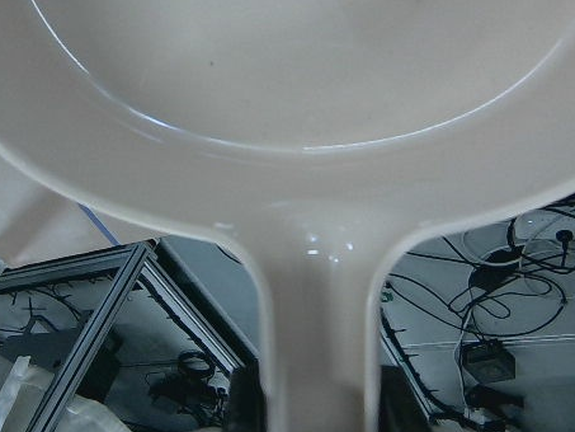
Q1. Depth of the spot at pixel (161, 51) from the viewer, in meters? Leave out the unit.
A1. 0.191

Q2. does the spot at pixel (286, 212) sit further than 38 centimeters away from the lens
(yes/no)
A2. no

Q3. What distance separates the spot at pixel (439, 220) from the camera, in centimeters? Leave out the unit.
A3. 14.4

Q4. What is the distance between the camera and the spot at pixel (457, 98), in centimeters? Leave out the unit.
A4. 18.5

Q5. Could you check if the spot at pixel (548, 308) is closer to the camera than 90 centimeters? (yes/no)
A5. no

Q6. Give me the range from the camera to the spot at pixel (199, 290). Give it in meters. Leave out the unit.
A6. 2.132

